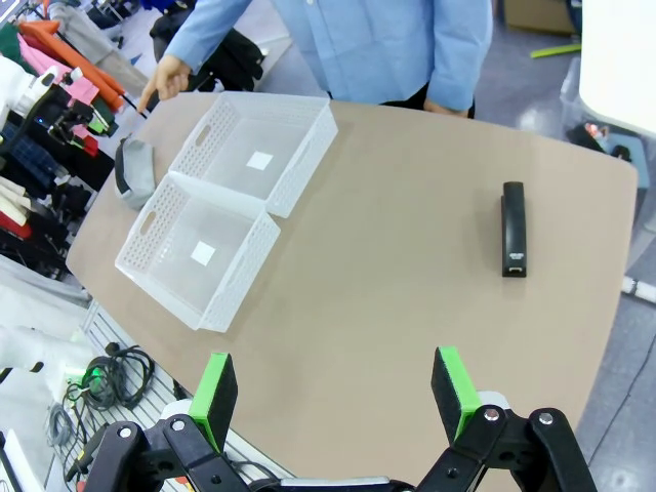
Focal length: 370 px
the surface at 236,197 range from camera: 59 cm
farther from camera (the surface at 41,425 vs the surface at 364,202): The surface at 41,425
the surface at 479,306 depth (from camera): 44 cm
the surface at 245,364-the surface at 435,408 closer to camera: The surface at 435,408
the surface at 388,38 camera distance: 56 cm
